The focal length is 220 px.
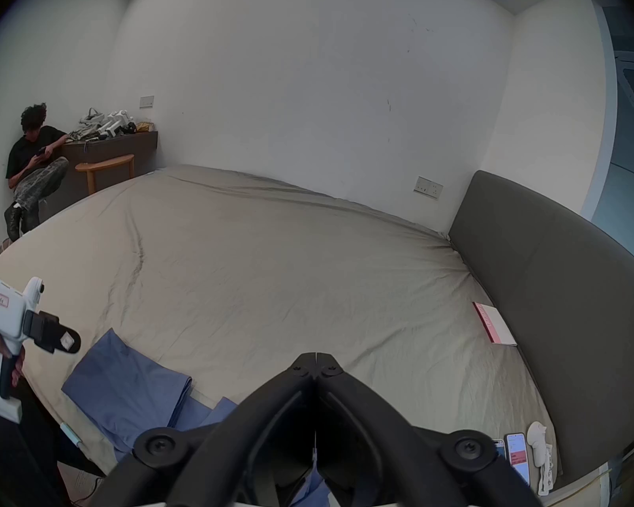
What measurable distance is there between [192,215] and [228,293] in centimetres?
46.8

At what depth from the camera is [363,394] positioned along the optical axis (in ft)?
0.23

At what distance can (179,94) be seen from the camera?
1157mm

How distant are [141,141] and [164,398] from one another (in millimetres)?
1769

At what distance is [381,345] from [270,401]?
48.2 cm

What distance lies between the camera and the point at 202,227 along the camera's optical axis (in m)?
0.74

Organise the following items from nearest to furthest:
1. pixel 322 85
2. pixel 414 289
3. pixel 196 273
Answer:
1. pixel 196 273
2. pixel 414 289
3. pixel 322 85

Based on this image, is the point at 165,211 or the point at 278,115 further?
the point at 278,115

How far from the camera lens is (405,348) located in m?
0.49

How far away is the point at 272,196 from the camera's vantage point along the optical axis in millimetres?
1142

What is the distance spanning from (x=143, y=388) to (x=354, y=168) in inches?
54.36

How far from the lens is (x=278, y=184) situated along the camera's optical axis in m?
1.31

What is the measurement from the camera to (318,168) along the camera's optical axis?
1.33m

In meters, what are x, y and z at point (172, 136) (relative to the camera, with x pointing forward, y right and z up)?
(1.322, -1.093, 0.898)

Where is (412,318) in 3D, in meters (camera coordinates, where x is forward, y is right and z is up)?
(0.590, 0.275, -0.187)

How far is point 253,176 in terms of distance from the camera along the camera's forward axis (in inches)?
53.70

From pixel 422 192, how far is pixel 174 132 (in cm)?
182.1

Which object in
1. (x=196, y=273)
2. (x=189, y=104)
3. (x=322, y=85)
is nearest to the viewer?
(x=196, y=273)

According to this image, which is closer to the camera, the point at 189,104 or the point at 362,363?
the point at 362,363

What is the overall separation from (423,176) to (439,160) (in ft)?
0.48

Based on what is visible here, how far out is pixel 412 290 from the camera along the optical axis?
0.72 metres

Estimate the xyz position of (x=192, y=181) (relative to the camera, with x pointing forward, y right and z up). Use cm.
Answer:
(111.6, -70.7, 41.5)
